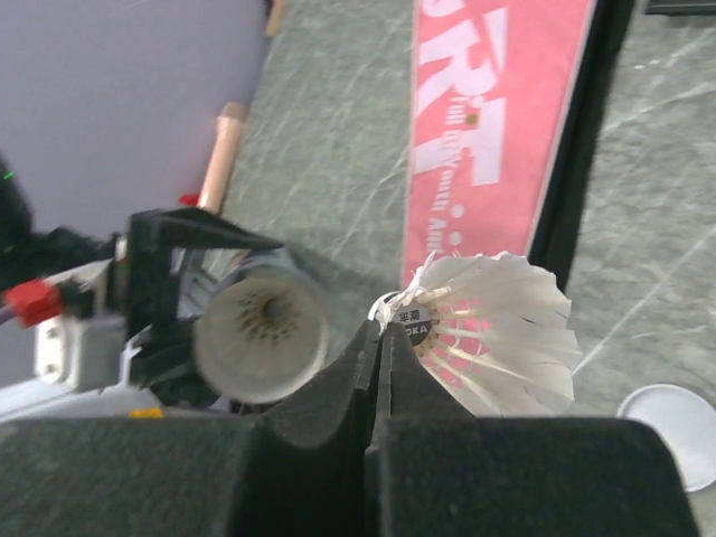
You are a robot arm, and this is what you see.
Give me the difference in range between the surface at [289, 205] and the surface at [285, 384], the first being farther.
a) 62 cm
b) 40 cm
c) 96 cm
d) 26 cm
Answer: b
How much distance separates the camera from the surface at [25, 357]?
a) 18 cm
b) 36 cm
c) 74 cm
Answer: c
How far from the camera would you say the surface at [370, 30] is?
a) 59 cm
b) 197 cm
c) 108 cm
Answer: a
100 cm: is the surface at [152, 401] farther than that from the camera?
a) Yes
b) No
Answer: b
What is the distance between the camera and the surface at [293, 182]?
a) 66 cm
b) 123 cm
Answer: a
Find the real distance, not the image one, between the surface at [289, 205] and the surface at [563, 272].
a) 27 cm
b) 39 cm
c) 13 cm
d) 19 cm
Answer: b
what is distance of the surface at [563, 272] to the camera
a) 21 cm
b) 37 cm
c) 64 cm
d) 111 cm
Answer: b
